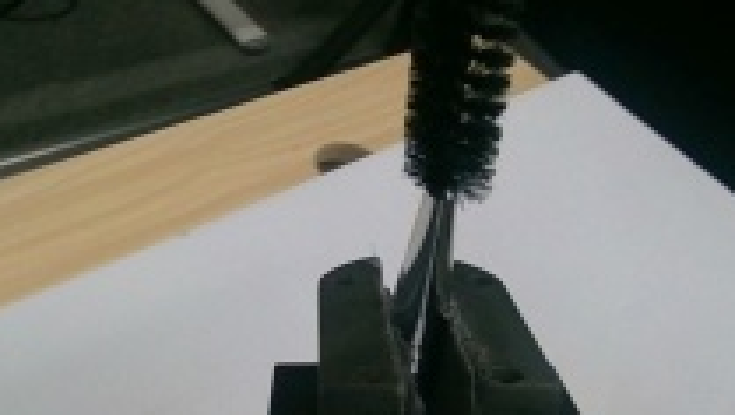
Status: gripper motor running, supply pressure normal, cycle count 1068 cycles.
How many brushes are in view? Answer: There is one brush.
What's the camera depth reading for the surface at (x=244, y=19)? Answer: 67.5 in
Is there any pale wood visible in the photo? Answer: Yes, there is pale wood visible.
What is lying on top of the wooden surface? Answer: A large white sheet.
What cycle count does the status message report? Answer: The reported cycle count is 1068 cycles.
